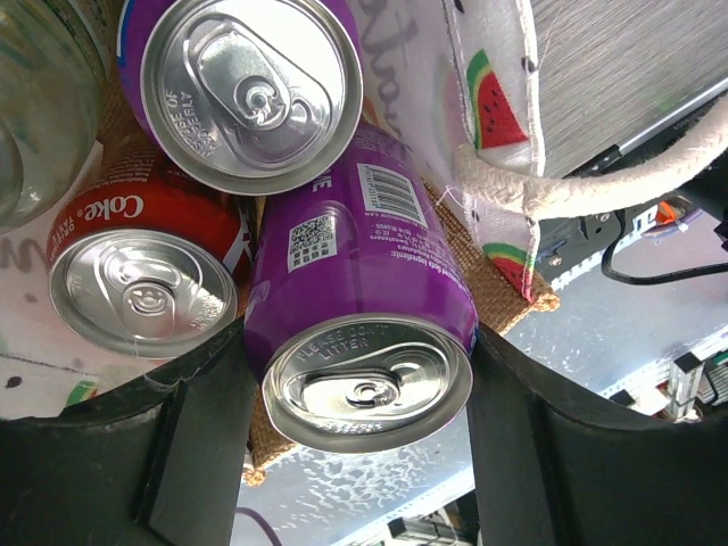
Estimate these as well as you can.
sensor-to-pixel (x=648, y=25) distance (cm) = 27
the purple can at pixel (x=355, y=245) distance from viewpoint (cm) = 12
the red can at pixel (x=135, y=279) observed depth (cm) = 14
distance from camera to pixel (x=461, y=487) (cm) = 77
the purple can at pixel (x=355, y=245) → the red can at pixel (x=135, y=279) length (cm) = 7
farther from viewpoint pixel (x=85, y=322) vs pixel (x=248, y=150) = pixel (x=85, y=322)
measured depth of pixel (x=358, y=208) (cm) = 13
